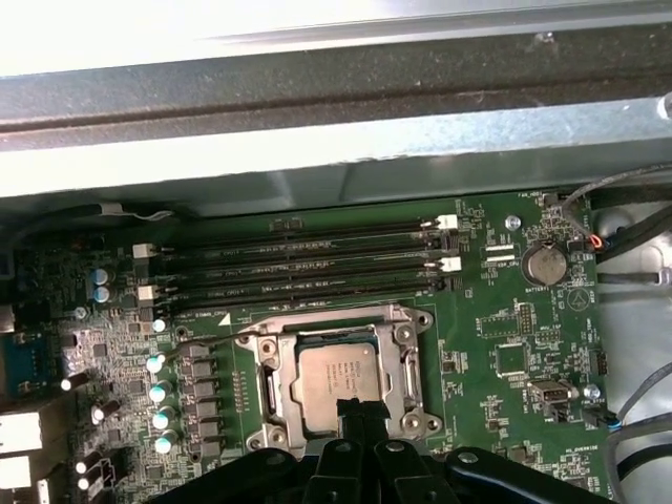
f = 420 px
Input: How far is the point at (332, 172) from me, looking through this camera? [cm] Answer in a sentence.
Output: The depth is 13.3 cm.
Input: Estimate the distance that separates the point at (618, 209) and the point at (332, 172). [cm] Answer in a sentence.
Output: I'd say 19.3 cm.
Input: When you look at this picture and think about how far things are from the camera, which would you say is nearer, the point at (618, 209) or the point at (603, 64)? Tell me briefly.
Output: the point at (603, 64)
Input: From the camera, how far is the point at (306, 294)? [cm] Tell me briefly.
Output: Close to 21.4 cm.
